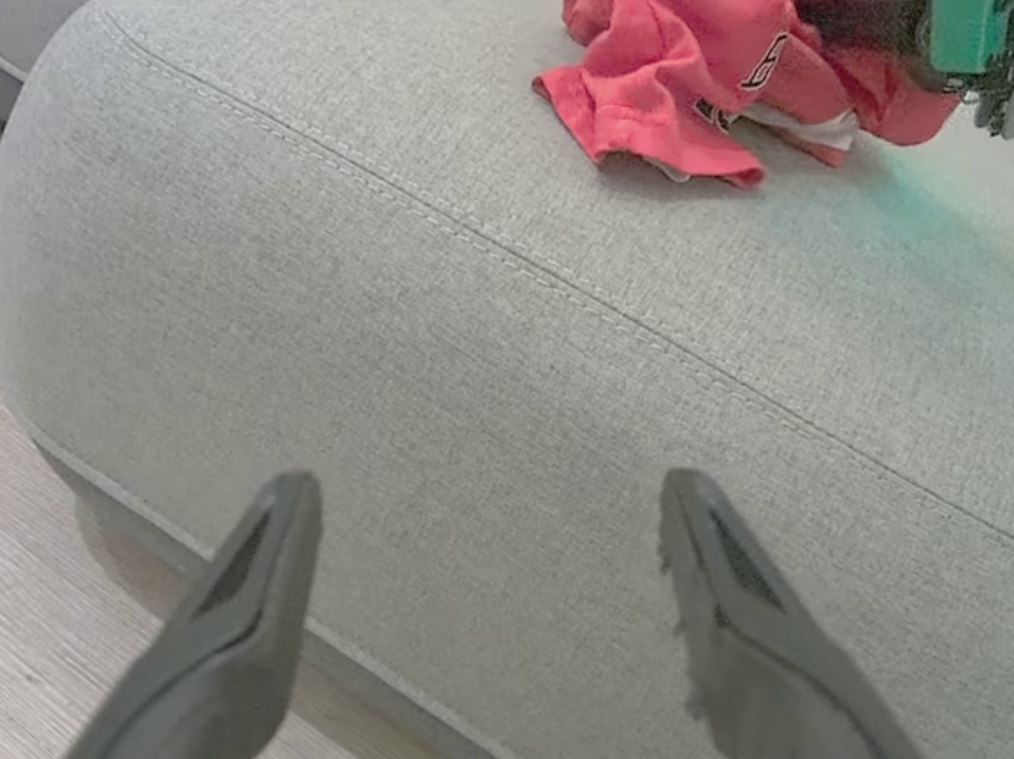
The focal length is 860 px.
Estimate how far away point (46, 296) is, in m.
0.392
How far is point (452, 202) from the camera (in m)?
0.324
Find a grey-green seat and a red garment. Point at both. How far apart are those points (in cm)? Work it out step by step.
Grey-green seat: pixel (536, 313), depth ≈ 31.3 cm
Red garment: pixel (702, 36), depth ≈ 34.2 cm
Difference across the image ≈ 13.2 cm
Depth difference = 34.2 − 31.3 = 2.9 cm
Straight-line distance = √(difference across the image² + depth difference²) = √(13.2² + 2.9²) = 13.5 cm
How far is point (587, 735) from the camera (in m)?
0.370
